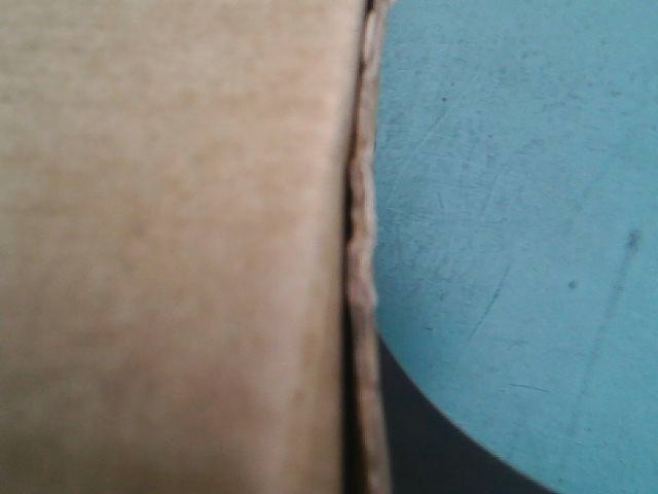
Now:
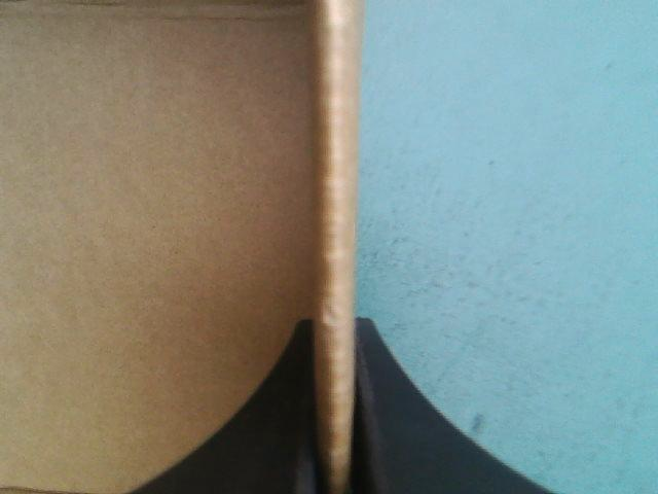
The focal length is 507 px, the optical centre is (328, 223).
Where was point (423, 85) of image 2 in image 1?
out of view
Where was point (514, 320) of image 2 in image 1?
out of view
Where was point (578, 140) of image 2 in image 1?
out of view
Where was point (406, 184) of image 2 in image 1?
out of view
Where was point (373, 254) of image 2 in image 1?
[499, 71]
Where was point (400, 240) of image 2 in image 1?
[527, 53]
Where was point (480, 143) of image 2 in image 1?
out of view
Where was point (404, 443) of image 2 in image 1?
on the gripper
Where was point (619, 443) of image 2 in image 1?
out of view
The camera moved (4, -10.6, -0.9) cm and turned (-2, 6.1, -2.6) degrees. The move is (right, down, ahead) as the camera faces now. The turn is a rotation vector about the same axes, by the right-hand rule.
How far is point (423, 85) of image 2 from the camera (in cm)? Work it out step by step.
Same point in image 1: out of view, so can't triangulate
Depth by eye ≈ 28.8 cm
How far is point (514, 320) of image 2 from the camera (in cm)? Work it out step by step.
Same point in image 1: out of view, so can't triangulate
Depth by eye ≈ 29.0 cm
